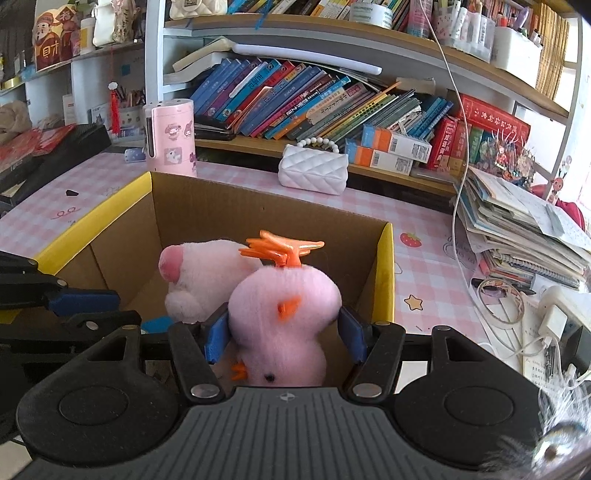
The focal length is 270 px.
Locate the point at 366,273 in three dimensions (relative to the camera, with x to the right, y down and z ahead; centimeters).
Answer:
(7.4, 2.5, 24.1)

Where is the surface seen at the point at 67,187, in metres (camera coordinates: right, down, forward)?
(-0.478, -0.127, 0.457)

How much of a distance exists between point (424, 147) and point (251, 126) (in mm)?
385

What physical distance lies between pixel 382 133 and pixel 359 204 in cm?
15.5

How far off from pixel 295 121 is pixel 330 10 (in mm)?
269

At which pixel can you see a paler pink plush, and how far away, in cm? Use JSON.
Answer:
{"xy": [207, 266], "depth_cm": 15.5}

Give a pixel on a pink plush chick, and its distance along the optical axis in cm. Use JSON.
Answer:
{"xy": [288, 295], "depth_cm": 11.4}

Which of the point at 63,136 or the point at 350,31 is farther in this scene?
the point at 63,136

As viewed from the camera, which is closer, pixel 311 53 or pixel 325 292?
pixel 325 292

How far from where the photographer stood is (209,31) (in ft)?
1.642

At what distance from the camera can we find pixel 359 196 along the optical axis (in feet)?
1.652

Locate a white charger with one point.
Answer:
[554,317]

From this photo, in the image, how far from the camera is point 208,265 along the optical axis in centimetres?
15.5

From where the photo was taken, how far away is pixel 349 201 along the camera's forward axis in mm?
486

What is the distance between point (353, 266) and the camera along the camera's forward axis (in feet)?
0.799

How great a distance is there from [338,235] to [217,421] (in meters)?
0.199

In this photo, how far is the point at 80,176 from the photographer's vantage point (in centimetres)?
49.9

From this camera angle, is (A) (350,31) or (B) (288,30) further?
(B) (288,30)

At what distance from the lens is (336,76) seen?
0.488 m

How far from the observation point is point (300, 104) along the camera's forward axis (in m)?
0.539
